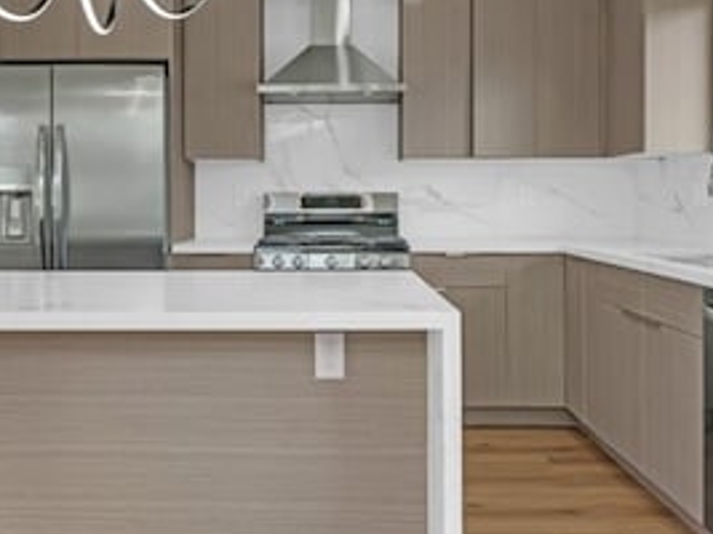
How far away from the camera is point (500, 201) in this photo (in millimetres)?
4872

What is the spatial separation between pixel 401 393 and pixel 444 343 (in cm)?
34

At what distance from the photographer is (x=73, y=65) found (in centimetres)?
407

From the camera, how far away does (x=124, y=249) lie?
13.4 feet

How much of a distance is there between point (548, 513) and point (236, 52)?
8.83 feet

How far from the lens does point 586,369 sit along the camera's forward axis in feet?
13.2

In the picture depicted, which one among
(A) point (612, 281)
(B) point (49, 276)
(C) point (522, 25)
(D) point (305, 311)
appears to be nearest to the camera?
(D) point (305, 311)

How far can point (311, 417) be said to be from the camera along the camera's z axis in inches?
82.1

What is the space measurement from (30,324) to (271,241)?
103 inches

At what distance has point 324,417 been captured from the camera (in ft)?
6.85

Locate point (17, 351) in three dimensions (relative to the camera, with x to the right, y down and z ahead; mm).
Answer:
(-820, 200, 2046)

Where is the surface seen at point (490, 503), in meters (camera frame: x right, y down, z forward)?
(0.49, 0.87, 3.29)

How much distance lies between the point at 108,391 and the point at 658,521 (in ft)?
6.70

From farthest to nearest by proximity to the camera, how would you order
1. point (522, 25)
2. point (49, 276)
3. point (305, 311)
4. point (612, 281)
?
point (522, 25) > point (612, 281) > point (49, 276) > point (305, 311)

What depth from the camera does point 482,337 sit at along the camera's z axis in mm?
4266

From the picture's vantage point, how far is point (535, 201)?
4869 millimetres

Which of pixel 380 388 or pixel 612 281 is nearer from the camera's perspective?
pixel 380 388

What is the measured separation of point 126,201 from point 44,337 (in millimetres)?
2102

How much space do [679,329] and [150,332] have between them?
1.85m

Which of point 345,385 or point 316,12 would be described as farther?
point 316,12

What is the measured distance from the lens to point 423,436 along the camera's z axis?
209cm

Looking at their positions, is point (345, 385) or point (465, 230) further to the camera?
point (465, 230)

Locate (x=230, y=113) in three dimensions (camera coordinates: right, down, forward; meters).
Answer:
(-0.66, -0.81, 4.42)
